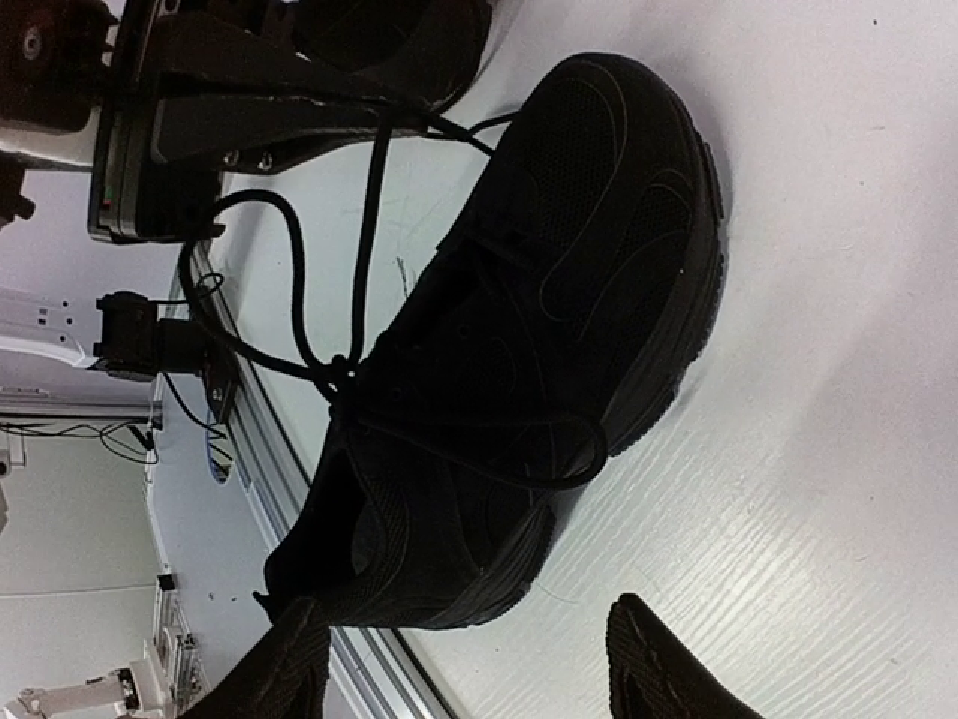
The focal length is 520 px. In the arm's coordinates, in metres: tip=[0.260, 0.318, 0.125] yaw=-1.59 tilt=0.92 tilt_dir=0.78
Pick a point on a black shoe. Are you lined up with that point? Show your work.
Black shoe: pixel (547, 336)
Spot straight below the gripper: (697, 515)
Gap right in the picture ≈ -0.027 m
Gap up in the picture ≈ 0.067 m
Picture right, in the arm's axes = (cos(yaw), sin(yaw)) = (cos(-1.59), sin(-1.59)) = (-0.019, -1.000)
Picture up, in the arm's axes = (-sin(yaw), cos(yaw)) = (1.000, -0.019)
Move = gap right × picture right + gap up × picture up = -0.027 × (-0.019, -1.000) + 0.067 × (1.000, -0.019) = (0.068, 0.026) m
Goal = tip + move = (0.260, 0.318) + (0.068, 0.026) = (0.328, 0.344) m
Length of the move = √(0.068² + 0.026²) = 0.073 m
Lined up (within 0.02 m)? 0.073 ≥ 0.02, so no
